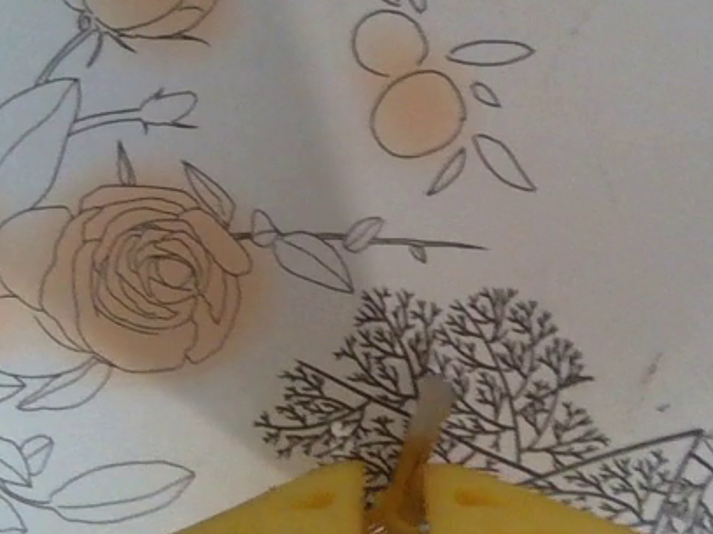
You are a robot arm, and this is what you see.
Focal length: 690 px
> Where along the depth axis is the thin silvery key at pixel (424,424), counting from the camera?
3.8 inches
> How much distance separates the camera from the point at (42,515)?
3.9 inches
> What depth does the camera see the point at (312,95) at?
3.6 inches
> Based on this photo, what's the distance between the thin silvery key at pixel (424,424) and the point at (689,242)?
1.7 inches
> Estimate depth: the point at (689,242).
3.6 inches
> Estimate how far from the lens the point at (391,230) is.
3.6 inches
